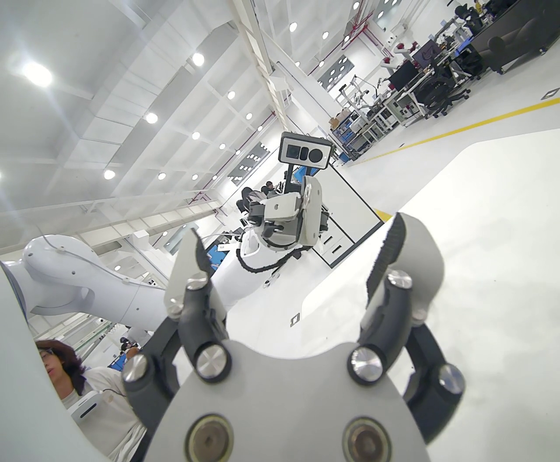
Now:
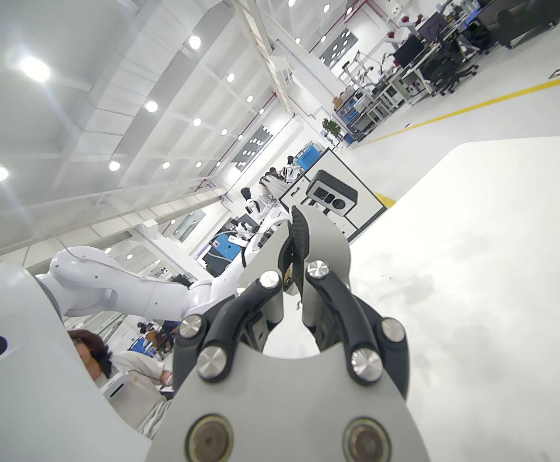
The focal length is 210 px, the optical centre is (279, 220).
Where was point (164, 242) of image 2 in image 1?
[154, 253]
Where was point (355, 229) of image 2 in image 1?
[352, 243]
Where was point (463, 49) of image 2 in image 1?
[456, 75]
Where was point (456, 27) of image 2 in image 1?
[448, 54]
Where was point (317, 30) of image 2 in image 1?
[316, 55]
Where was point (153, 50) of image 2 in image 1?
[157, 63]
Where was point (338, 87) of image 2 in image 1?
[335, 108]
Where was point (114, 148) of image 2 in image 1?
[111, 156]
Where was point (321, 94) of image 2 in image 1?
[319, 115]
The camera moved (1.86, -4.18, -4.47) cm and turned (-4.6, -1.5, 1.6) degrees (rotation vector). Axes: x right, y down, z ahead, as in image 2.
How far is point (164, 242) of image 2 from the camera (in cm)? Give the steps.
Match in image 1: (154, 253)
Lens distortion: small
With the camera's turn undone = (154, 253) rotated by (4.6, 1.5, -1.6) degrees = (163, 239)
Parallax in y = 239 − 242 = -3 px, too small to triangulate
Depth by eye ≈ 474.1 cm
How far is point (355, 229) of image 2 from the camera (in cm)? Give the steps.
Match in image 1: (352, 243)
Lens distortion: small
With the camera's turn undone = (352, 243) rotated by (4.6, 1.5, -1.6) degrees = (358, 224)
Parallax in y = 224 − 229 = -5 px, too small to triangulate
Depth by eye ≈ 224.3 cm
